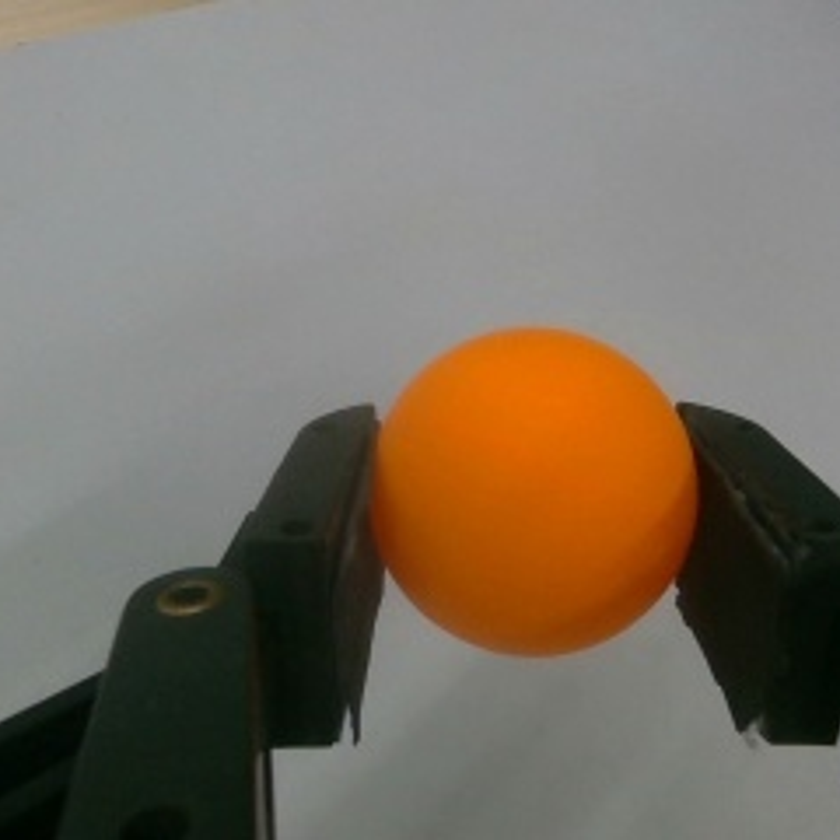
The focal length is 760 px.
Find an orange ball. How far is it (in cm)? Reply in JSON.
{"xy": [537, 481], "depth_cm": 6.9}
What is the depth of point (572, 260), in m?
0.266
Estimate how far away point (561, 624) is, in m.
0.074
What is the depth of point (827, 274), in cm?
28.5
